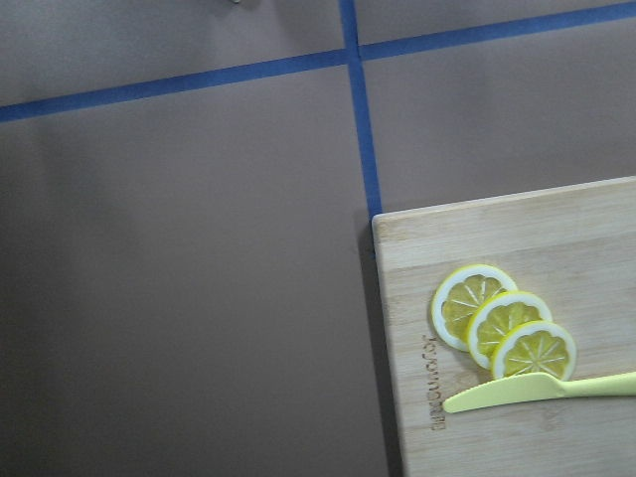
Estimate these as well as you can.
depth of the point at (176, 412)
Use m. About 0.330 m.
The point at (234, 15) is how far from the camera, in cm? The point at (234, 15) sits about 29.7 cm away.
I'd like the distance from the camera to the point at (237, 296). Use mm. The depth is 321 mm.
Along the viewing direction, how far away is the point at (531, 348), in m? That's 0.303 m.
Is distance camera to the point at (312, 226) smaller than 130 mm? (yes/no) No.
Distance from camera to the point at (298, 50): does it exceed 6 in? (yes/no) Yes.
